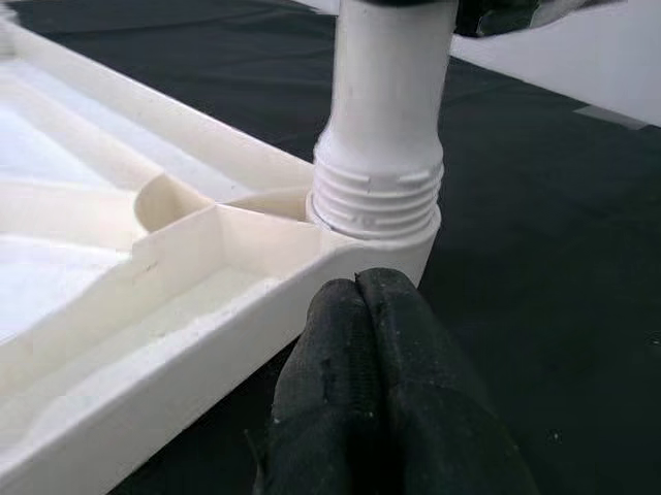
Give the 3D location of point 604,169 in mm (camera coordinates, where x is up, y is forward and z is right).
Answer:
(70, 375, 244)

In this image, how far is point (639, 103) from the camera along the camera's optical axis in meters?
0.425

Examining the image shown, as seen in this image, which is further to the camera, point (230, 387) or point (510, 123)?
point (510, 123)

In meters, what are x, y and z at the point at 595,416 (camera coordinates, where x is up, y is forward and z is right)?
(-0.077, 0.189, 0.119)

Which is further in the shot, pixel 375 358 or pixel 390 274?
pixel 390 274

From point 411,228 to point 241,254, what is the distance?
0.087 m

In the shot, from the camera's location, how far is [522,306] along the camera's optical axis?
0.236 meters

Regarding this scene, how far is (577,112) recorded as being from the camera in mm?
467

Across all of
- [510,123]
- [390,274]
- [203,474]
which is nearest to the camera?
[390,274]

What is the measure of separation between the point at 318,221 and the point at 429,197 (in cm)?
5.0

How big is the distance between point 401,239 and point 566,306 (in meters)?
0.121

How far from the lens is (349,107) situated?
0.164 m

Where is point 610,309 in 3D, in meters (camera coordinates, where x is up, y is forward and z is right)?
(-0.036, 0.240, 0.160)

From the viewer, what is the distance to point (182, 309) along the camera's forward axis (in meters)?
0.198

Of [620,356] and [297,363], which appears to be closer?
[297,363]

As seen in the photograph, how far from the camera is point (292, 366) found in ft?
0.227

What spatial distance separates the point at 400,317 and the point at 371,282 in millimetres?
17

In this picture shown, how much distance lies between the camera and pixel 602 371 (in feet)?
0.679

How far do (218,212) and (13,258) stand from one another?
0.385ft

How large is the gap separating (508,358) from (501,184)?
17.9cm

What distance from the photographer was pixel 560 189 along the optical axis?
34.2 cm

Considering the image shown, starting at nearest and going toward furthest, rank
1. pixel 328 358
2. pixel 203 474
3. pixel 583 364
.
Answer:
pixel 328 358, pixel 203 474, pixel 583 364

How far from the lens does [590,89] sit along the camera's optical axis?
45.8cm
